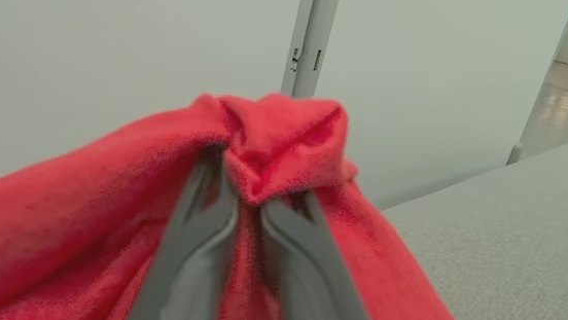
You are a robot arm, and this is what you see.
Question: The surface at (80, 291) or the surface at (13, 54): which one is farther away from the camera?
Answer: surface at (13, 54)

Question: Tell me if the surface at (83, 29) is nearer to the camera than 0.7 meters. Yes or no?
Answer: Yes.

Question: i need the depth for the surface at (491, 80)
Answer in m. Just the number.
Answer: 1.278

Question: Is the surface at (299, 16) set back farther from the camera than the surface at (175, 50)? Yes or no?
Answer: Yes.

Question: Between the surface at (83, 29) and the surface at (175, 50), what's the distance? Answer in m. Just the number.
Answer: 0.127

Question: distance from camera to the surface at (14, 255)? Answer in m. Just the number.
Answer: 0.092

